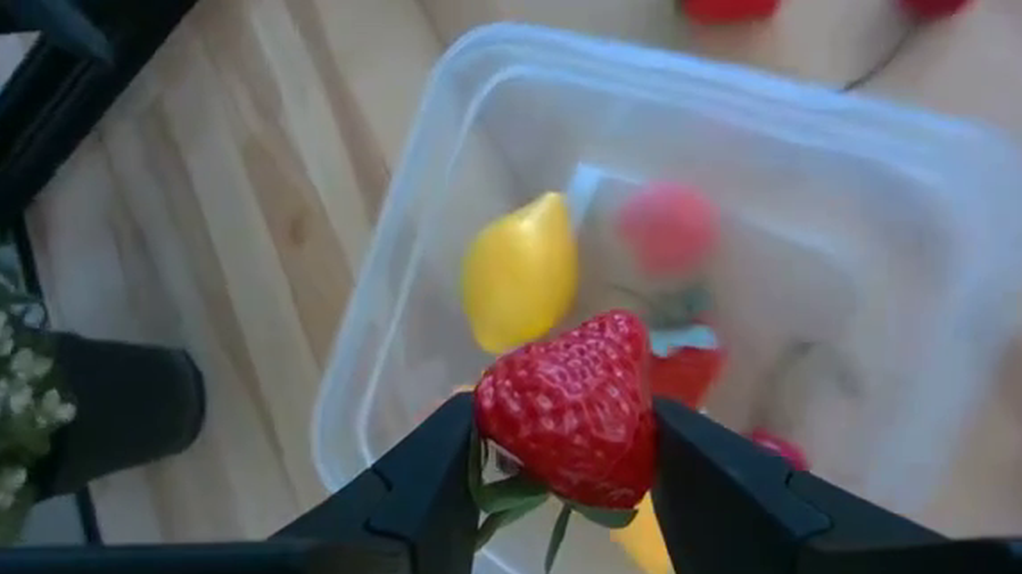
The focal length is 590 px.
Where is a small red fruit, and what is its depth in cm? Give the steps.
Pixel: (562, 393)
Opposite edges: (559, 337), (570, 499)
Size in pixels = sqrt((570 - 559)^2 + (499 - 337)^2) = 162 px
Real size ≈ 3.0 cm
Distance = focal length * real size / size in pixels = 590 * 3.0 / 162 = 10.9 cm
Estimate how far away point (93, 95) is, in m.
0.387
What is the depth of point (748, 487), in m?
0.070
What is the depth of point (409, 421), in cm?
27.2
